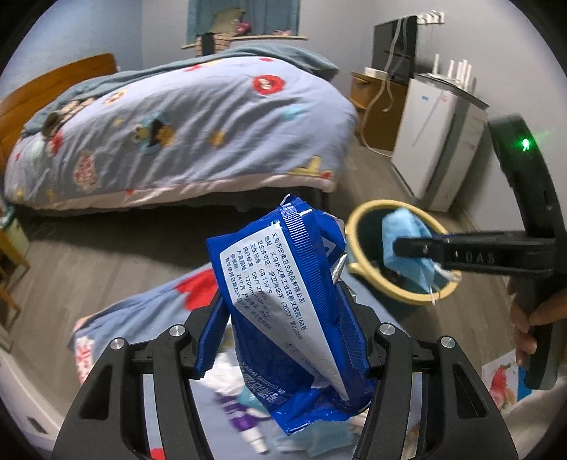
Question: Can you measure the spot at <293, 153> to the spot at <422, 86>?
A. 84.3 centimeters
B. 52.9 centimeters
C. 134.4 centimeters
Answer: A

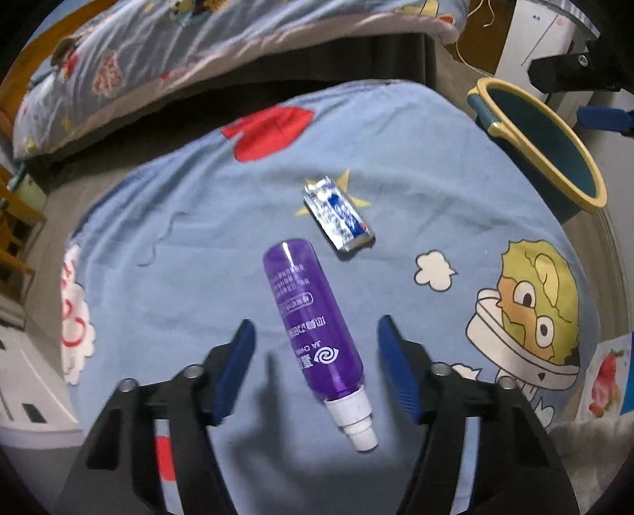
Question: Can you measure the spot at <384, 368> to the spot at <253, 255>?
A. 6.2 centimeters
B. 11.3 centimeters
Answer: B

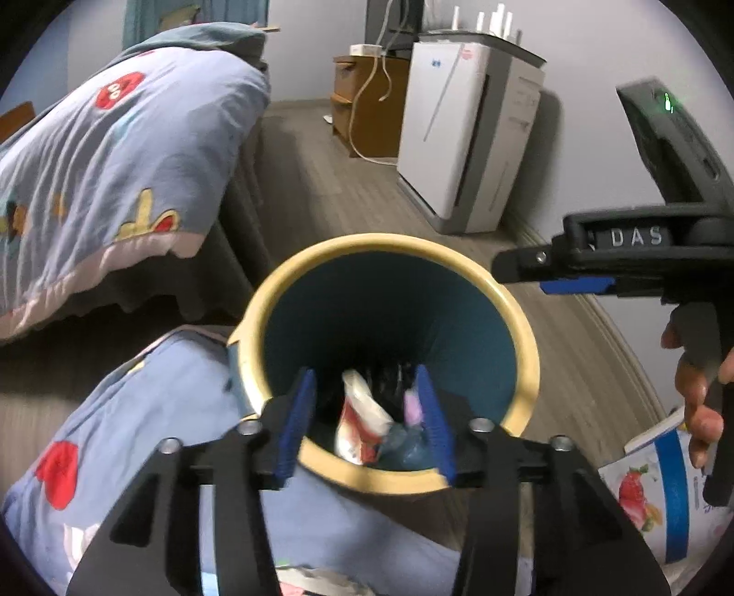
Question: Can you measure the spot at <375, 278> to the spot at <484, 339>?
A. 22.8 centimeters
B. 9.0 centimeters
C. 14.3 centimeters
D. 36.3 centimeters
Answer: C

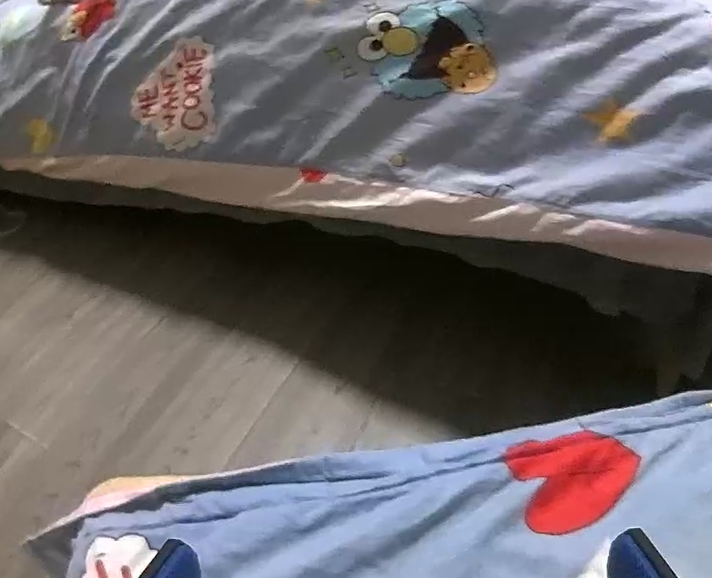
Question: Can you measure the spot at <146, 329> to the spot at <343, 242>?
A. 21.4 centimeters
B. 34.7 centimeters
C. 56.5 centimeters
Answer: B

